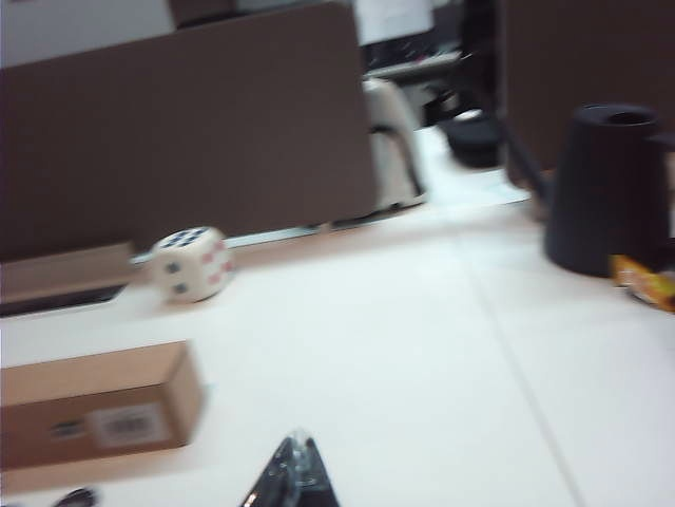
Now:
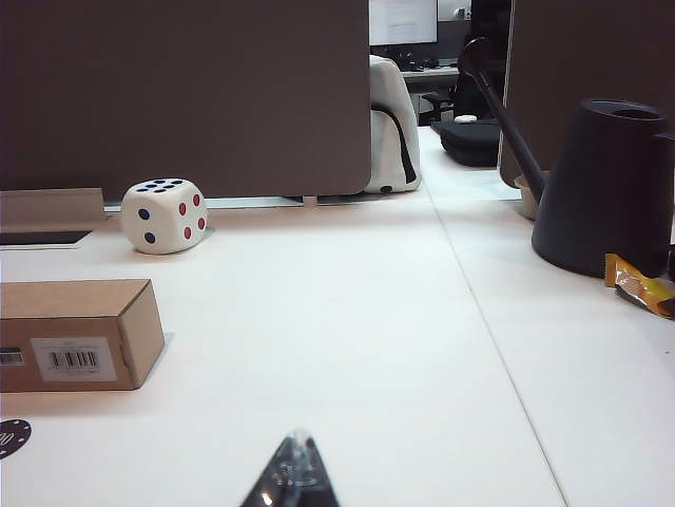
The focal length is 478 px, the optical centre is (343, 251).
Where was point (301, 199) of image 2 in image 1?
[316, 226]
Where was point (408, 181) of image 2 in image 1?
[416, 195]
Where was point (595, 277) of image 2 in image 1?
[604, 277]
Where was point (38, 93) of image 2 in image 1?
[60, 164]
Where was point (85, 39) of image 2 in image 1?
[97, 109]
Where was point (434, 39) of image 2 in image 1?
[430, 28]
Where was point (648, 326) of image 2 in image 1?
[659, 326]
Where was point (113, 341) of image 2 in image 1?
[161, 406]
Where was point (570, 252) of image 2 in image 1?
[579, 257]
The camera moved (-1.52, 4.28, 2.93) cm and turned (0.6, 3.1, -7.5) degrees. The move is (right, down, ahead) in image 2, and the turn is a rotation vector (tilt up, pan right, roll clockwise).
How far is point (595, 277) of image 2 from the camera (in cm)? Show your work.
Same point in image 1: (604, 277)
Lens distortion: small
With the camera's turn undone = (604, 277) rotated by (-0.6, -3.1, 7.5) degrees = (566, 313)
Disparity in y = 313 - 277 = 36 px
Pixels from centre = 313 - 251 = 62 px
Depth = (focal length * move down - pixels from centre * move ahead) / disparity = (478 * 4.28 - 62 * 2.93) / 36 = (2045.84 - 181.66) / 36 = 1864.18 / 36 = 51.8 cm
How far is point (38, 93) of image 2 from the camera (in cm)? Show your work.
Same point in image 1: (60, 164)
Lens distortion: small
With the camera's turn undone = (60, 164) rotated by (-0.6, -3.1, 7.5) degrees = (39, 127)
Disparity in y = 127 - 93 = 34 px
Pixels from centre = 127 - 251 = -124 px
Depth = (focal length * move down - pixels from centre * move ahead) / disparity = (478 * 4.28 - (-124) * 2.93) / 34 = (2045.84 - (-363.32)) / 34 = 2409.16 / 34 = 70.9 cm
